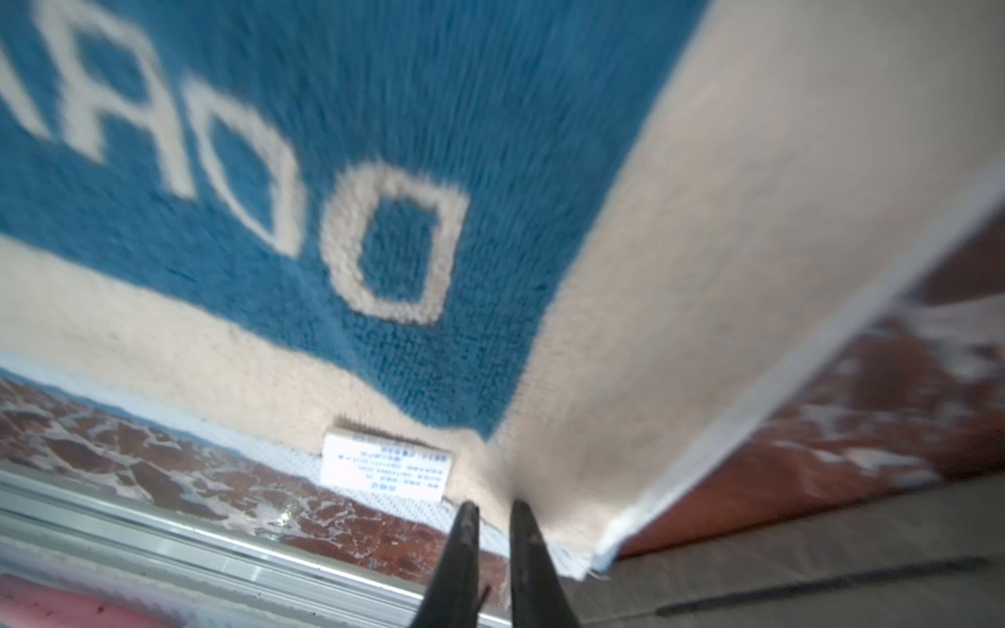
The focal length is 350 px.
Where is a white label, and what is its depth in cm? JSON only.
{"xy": [368, 463], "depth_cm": 10.0}
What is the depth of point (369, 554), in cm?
15.2
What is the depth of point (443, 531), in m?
0.134
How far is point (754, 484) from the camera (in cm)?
10.1
